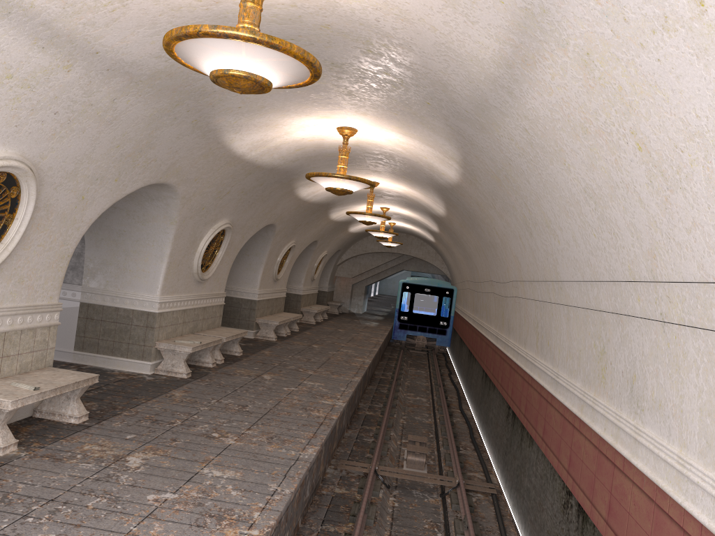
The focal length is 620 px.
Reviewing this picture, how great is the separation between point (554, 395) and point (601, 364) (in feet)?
5.02

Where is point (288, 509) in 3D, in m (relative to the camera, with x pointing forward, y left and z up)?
(5.36, 0.60, -2.09)

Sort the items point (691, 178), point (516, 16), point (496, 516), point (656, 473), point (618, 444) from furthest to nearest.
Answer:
point (496, 516)
point (618, 444)
point (656, 473)
point (516, 16)
point (691, 178)

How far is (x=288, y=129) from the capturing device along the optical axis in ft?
28.5

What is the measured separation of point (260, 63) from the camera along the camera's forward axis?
3725 millimetres

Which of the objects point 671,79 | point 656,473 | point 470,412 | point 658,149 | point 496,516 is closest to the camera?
point 671,79

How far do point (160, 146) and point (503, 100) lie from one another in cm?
428

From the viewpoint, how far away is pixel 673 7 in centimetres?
231

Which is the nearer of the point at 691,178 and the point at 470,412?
the point at 691,178

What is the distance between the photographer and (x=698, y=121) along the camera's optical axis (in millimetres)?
2585

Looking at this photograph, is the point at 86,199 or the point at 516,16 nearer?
the point at 516,16

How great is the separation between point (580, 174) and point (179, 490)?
4.04 meters

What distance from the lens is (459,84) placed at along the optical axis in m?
5.14

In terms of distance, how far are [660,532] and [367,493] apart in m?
4.84

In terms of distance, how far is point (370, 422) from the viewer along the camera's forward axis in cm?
1270

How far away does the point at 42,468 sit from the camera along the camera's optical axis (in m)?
5.28

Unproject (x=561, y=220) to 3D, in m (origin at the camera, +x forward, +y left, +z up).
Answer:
(5.41, -1.78, 0.42)

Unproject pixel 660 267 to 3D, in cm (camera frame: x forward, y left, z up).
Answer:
(357, -175, 0)

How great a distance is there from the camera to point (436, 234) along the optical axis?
19716 millimetres

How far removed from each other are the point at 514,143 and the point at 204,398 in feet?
18.2

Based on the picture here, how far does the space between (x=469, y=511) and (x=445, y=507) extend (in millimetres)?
1108

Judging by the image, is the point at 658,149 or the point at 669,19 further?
the point at 658,149

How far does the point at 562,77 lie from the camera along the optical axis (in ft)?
11.7
